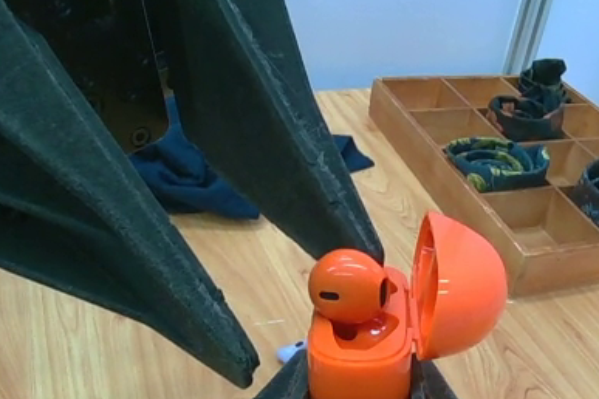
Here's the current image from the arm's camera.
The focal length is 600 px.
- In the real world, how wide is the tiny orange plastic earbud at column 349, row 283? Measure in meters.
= 0.016
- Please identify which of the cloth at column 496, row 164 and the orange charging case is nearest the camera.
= orange charging case
